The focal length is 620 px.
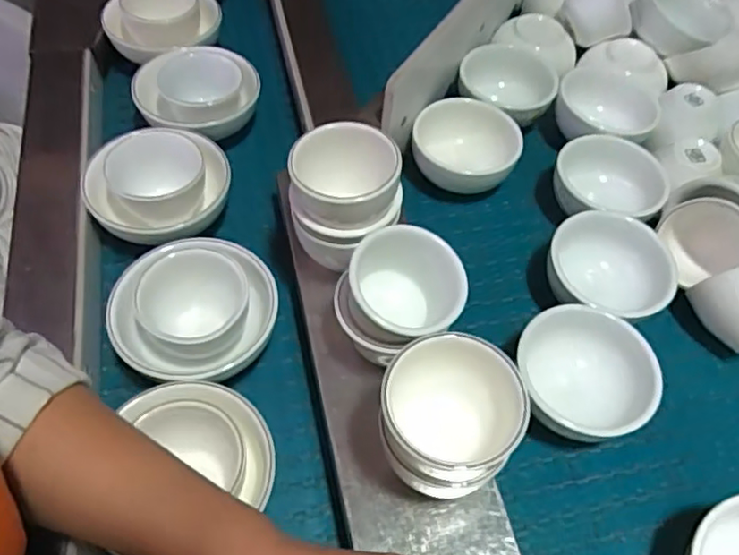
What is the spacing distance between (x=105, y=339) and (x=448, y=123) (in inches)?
14.41

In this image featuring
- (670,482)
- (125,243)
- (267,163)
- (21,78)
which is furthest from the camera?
(21,78)

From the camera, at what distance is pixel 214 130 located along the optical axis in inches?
21.97

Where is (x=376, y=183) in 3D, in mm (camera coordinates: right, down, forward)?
(4, -59, 393)

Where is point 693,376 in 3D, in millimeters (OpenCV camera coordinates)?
(264, 80, 505)

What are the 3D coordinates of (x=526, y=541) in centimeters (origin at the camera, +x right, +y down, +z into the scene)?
(10.6, 17.9, 42.1)

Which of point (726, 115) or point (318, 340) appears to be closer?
point (318, 340)

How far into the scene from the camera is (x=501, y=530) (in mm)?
381

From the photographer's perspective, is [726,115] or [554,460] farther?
[726,115]

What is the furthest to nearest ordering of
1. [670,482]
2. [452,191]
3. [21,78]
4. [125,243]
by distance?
1. [21,78]
2. [452,191]
3. [125,243]
4. [670,482]

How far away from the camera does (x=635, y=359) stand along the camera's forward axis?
0.445 metres

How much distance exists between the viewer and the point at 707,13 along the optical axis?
71.9 centimetres

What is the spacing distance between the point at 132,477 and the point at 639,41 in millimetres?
653

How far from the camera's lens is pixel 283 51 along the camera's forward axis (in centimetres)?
70.3

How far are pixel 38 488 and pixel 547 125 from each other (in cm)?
58.5

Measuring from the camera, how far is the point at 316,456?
44.3 centimetres

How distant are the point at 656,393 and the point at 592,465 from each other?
7.0cm

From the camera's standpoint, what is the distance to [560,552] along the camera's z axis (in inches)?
16.43

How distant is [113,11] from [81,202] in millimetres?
261

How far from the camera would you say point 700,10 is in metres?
0.716

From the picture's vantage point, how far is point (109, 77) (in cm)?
63.7

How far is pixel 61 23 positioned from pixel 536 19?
0.503 meters
